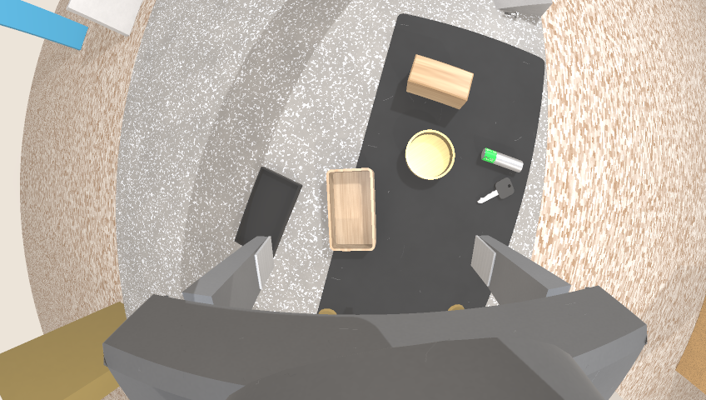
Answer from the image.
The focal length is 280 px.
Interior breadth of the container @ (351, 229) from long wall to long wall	0.04m
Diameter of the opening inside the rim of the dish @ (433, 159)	0.05m
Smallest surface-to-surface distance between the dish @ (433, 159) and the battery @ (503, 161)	0.03m
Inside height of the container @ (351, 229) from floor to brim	0.02m
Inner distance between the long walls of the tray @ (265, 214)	0.05m
